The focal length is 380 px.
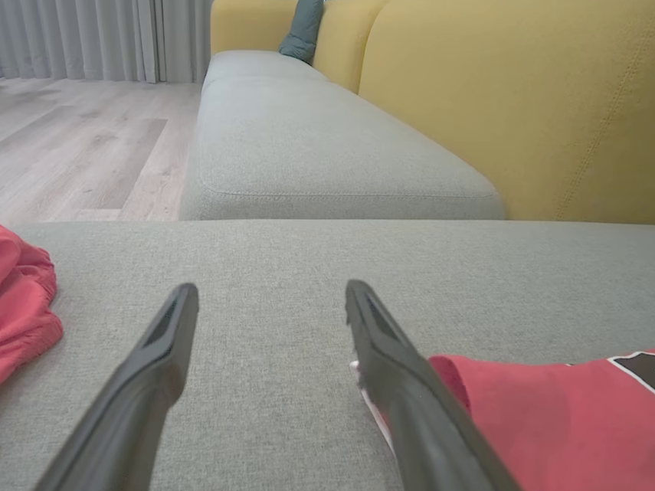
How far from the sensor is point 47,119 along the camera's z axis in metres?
1.957

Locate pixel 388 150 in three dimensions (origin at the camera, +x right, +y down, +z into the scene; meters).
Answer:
(0.112, -0.178, 0.737)

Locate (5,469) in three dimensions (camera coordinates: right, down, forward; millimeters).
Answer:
(-155, 110, 152)

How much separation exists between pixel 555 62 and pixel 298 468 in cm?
74.7

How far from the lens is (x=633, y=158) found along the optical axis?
0.629m

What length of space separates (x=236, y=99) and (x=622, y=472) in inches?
41.77

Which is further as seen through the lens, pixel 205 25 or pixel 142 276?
pixel 205 25

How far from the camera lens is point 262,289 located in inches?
11.61

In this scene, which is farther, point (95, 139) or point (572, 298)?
point (95, 139)

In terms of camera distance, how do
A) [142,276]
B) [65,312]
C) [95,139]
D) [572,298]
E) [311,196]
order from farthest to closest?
[95,139]
[311,196]
[572,298]
[142,276]
[65,312]

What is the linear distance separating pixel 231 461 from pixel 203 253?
0.202 m

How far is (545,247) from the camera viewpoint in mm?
429

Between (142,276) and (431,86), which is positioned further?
(431,86)

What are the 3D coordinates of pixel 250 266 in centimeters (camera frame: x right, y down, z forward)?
(-6.8, 1.8, 32.5)

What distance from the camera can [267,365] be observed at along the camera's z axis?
230 mm

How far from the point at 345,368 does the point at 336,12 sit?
2.047 meters

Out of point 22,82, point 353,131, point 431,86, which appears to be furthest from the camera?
point 22,82

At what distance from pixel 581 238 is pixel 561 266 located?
10.5cm

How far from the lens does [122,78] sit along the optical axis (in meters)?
3.168

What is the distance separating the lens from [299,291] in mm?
299

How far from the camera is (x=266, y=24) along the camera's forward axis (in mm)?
2463

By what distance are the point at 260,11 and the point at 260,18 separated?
0.039 m

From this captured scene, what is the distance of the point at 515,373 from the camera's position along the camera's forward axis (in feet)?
0.635
